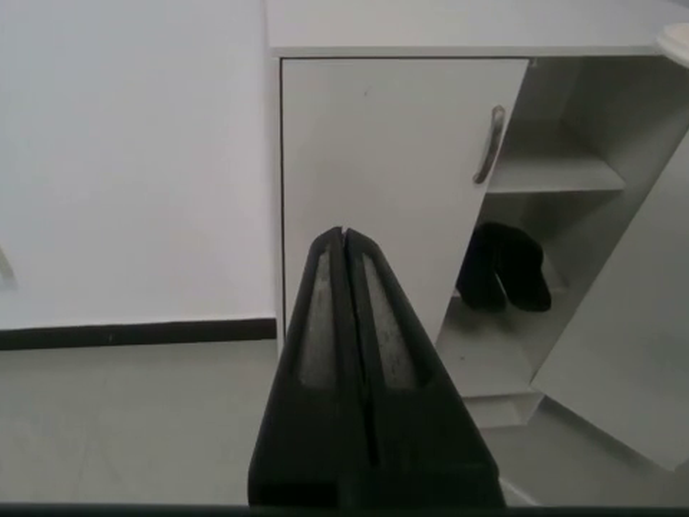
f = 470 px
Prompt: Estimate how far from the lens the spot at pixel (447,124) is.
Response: ~20.3 in.

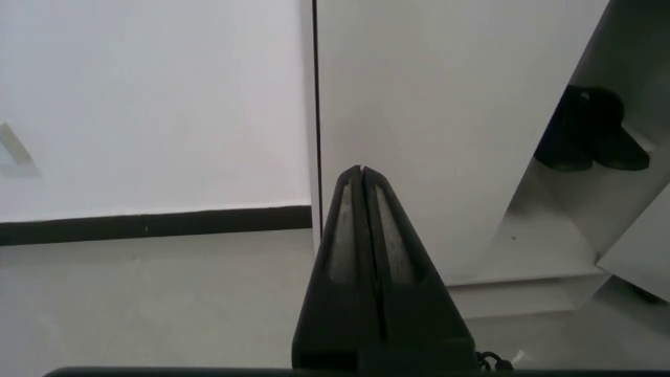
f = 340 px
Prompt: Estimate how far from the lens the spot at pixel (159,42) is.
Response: ~21.2 in.

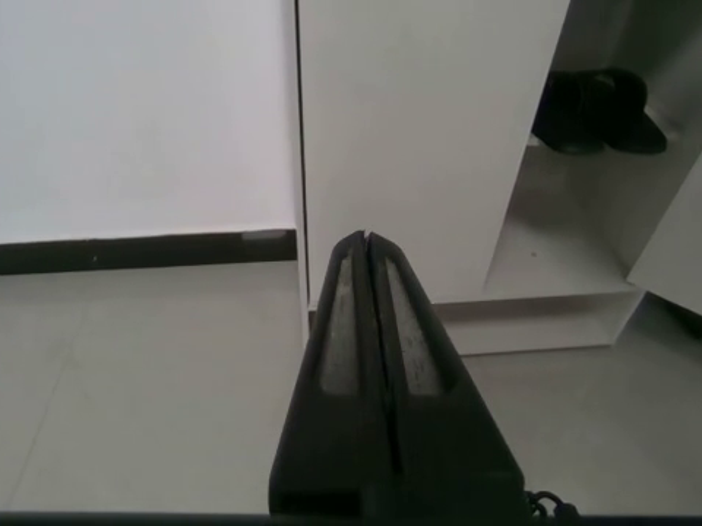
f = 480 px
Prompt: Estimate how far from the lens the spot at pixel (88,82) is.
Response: ~27.6 in.

